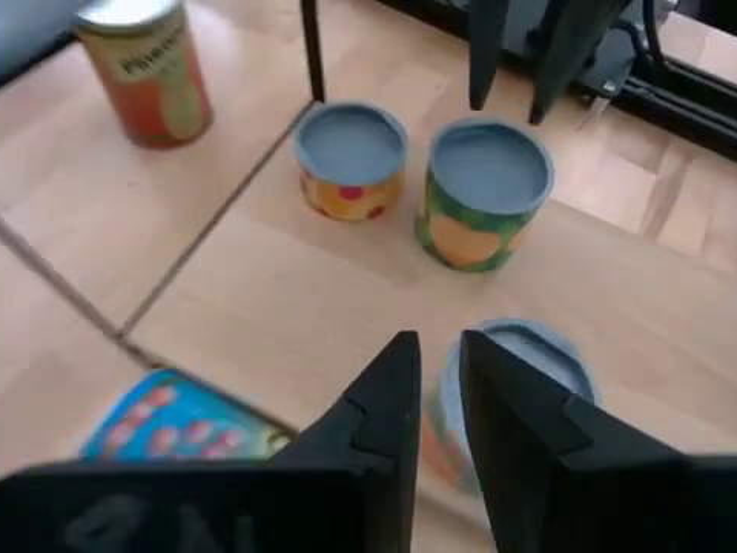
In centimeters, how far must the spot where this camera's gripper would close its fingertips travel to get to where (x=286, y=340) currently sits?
15.9

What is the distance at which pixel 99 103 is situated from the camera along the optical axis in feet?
1.273

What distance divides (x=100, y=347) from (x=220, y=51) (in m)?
0.266

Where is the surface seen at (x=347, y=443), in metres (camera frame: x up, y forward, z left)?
(-0.020, 0.061, 0.002)

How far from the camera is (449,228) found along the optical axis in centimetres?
25.6

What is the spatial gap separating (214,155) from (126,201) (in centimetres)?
6.7

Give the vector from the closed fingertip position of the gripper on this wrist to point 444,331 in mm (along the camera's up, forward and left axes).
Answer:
(-10, 156, -23)

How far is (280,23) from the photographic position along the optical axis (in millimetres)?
450

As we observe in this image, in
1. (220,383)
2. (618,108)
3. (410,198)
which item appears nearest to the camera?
(220,383)

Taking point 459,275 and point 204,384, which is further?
point 459,275

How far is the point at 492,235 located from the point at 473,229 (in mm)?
10

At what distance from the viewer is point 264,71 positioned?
41.7cm

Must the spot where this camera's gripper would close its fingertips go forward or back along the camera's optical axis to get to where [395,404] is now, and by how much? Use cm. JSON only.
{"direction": "back", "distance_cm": 3.7}

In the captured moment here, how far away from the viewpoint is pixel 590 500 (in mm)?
50

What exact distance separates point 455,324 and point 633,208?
8.08 inches

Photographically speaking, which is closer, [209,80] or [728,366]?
[728,366]

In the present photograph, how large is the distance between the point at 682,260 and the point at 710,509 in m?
0.311

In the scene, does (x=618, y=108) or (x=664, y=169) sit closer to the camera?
(x=664, y=169)

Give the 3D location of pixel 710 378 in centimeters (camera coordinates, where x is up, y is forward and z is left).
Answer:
(-5.5, 25.8, -18.4)

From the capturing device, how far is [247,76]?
414mm

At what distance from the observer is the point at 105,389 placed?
28.3 cm

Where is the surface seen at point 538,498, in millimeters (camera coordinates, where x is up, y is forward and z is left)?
(-29, 63, -22)

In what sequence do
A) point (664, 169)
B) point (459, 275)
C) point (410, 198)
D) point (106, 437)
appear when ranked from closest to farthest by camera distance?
point (106, 437), point (459, 275), point (410, 198), point (664, 169)

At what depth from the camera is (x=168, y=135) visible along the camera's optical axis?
14.14 inches

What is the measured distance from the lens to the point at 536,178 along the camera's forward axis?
0.252 m

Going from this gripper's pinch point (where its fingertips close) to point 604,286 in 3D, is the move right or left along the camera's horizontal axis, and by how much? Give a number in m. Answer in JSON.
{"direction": "right", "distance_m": 0.119}

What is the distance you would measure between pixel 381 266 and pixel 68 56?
32.6 cm
